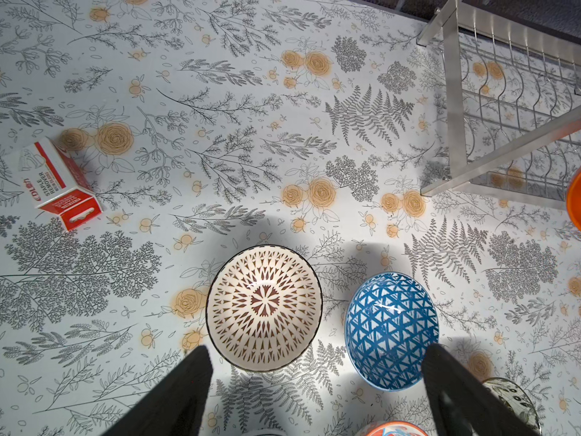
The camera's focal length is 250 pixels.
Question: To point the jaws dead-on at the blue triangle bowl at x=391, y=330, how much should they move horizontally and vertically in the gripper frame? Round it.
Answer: It's 10 cm to the right and 18 cm down.

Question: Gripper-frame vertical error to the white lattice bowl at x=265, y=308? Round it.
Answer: The TCP, moving up or down in gripper coordinates to center on the white lattice bowl at x=265, y=308, needs to go 13 cm down.

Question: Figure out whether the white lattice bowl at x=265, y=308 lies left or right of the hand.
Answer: For the white lattice bowl at x=265, y=308, it's left.

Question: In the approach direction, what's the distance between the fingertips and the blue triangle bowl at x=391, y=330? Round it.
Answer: About 16 cm.

